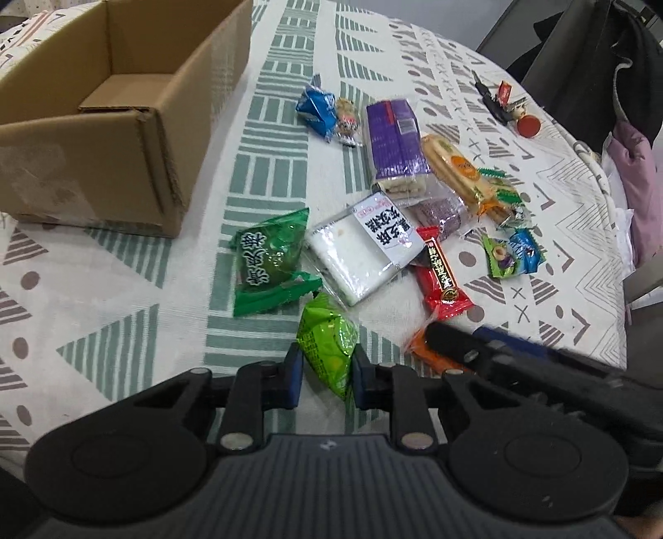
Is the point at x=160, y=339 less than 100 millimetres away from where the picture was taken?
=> No
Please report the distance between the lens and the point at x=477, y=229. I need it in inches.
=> 10.3 inches
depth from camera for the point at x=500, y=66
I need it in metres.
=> 1.041 metres
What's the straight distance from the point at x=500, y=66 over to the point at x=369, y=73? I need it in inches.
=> 51.0 inches
